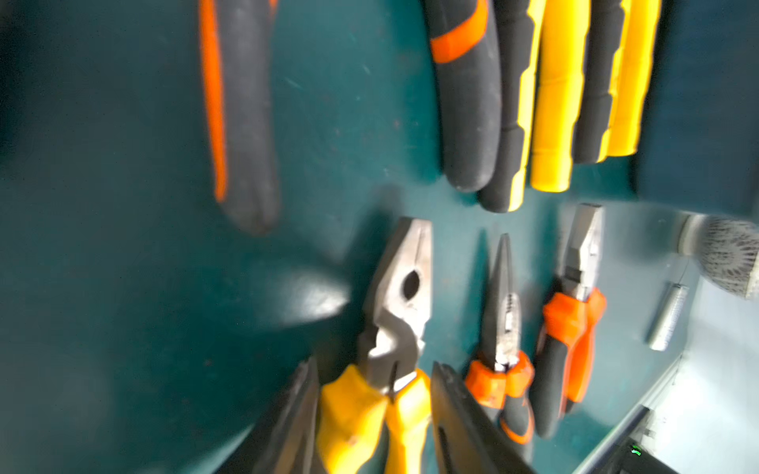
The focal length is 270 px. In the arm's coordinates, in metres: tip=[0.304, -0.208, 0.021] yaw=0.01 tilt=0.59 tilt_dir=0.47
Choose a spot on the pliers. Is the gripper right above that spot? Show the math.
Pliers: pixel (573, 311)
Going straight down, the gripper lands at: (375, 379)
Gap right in the picture ≈ 0.144 m
Gap up in the picture ≈ -0.014 m (measured in the arm's xy plane; from this camera angle, the point appears above the landing spot)
Picture right, in the arm's axes = (cos(yaw), sin(yaw)) = (cos(0.01), sin(0.01)) = (1.000, 0.010)
Picture up, in the arm's axes = (-sin(yaw), cos(yaw)) = (-0.010, 1.000)
Move = gap right × picture right + gap up × picture up = 0.144 × (1.000, 0.010) + (-0.014) × (-0.010, 1.000) = (0.144, -0.013) m
Target = tip + move = (0.304, -0.208) + (0.144, -0.013) = (0.448, -0.221) m
Distance to move = √(0.144² + (-0.013)²) = 0.145 m
Lined up (within 0.02 m)? 0.145 ≥ 0.02, so no
